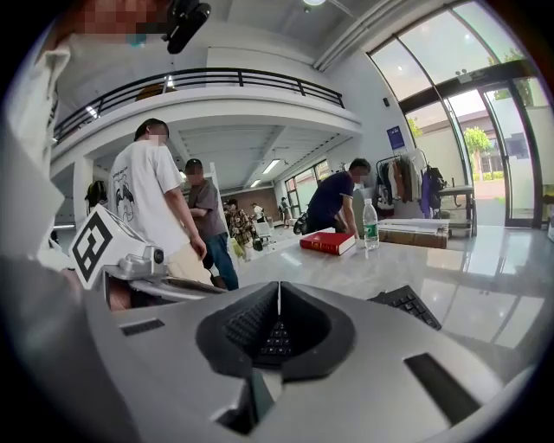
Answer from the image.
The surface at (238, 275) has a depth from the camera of 0.6 meters.
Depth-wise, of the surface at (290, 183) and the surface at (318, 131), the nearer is the surface at (318, 131).
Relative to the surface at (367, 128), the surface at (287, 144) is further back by 1.0 meters.
